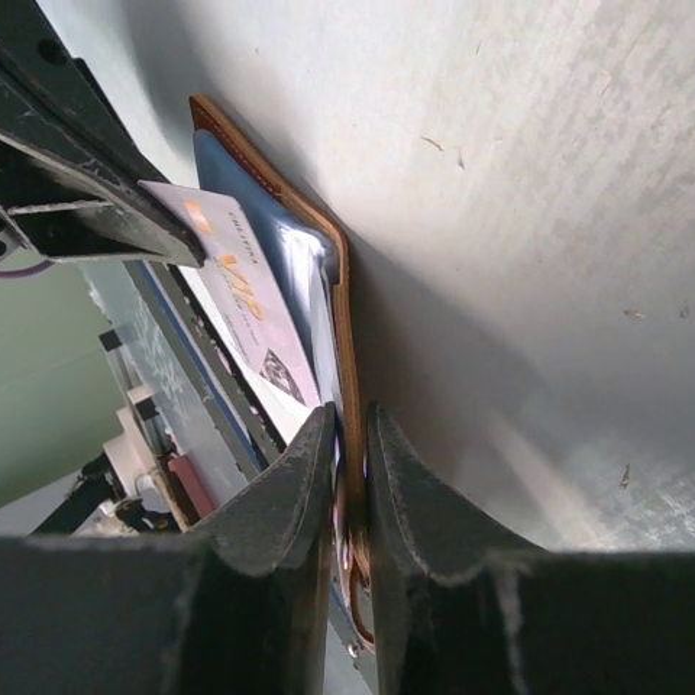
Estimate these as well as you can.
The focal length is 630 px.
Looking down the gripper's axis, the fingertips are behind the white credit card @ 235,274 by 7 centimeters.
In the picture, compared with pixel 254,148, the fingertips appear lower.
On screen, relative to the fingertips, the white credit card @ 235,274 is higher.
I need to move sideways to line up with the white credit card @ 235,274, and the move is 4 centimeters to the left.
